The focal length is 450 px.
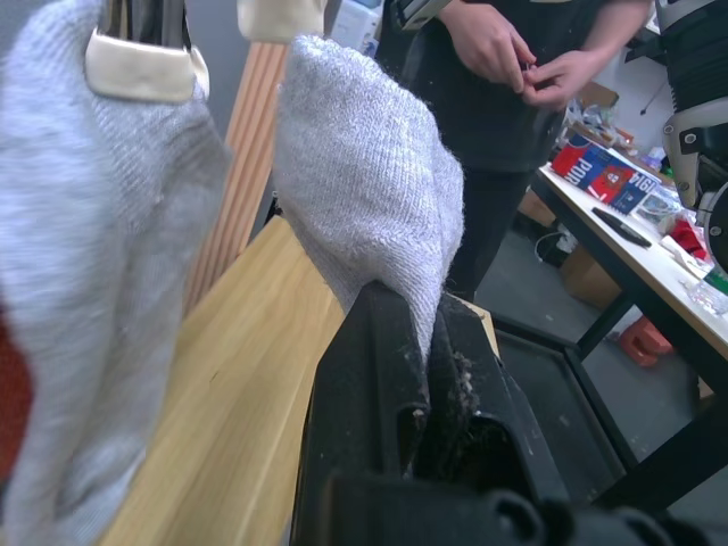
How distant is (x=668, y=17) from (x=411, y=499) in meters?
0.29

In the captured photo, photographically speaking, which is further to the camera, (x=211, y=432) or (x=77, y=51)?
(x=211, y=432)

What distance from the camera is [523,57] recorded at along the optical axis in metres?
0.64

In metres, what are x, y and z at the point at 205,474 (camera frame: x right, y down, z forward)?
(-0.093, 0.120, 0.263)

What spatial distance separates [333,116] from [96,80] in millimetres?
65

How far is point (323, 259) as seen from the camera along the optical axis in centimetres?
9.5

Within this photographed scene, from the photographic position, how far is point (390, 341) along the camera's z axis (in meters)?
0.07

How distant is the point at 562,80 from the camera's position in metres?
0.66

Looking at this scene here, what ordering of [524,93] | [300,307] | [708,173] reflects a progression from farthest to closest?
[524,93]
[300,307]
[708,173]

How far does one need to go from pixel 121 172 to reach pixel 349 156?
0.06 metres

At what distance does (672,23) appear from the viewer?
0.23m

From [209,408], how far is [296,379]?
70 millimetres

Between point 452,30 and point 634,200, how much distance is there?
2.167ft

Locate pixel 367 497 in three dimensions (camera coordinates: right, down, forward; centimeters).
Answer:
(0.0, 2.5, 4.9)

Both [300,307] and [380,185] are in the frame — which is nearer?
[380,185]

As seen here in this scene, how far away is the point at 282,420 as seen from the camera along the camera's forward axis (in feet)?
1.03

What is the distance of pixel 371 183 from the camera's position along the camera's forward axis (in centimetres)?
8.4

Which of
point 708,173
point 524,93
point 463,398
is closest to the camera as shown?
point 463,398

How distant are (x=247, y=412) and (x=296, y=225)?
24.6 cm

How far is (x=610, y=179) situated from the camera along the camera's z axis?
40.56 inches

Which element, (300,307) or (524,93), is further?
(524,93)

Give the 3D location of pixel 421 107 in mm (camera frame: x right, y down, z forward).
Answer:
(11, -32, 86)

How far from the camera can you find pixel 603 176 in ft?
3.39
